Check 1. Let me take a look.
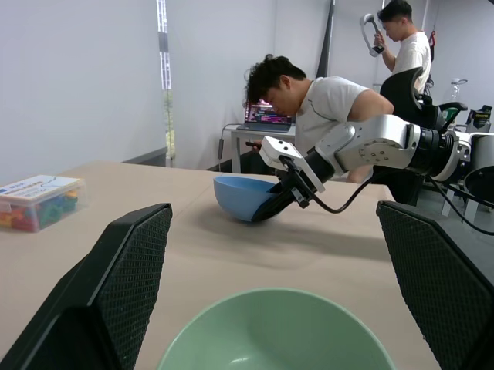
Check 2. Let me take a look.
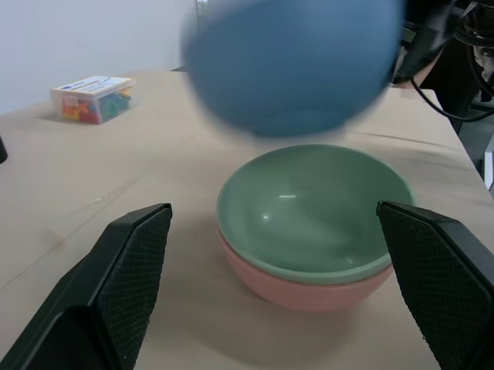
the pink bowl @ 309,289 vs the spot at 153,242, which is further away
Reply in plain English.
That would be the pink bowl @ 309,289.
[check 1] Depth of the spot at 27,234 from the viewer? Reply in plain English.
Approximately 46.6 cm.
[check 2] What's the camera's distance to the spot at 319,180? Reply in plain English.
Somewhere near 26.4 cm.
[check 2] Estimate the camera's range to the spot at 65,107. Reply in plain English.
The camera is 55.7 cm from the spot at 65,107.
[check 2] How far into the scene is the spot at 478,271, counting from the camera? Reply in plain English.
Roughly 5.9 cm from the viewpoint.
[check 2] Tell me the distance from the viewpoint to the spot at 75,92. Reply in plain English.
Maybe 53.5 cm.
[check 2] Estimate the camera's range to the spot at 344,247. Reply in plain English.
It's roughly 24.4 cm from the lens.
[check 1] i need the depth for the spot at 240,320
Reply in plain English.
Roughly 22.4 cm.
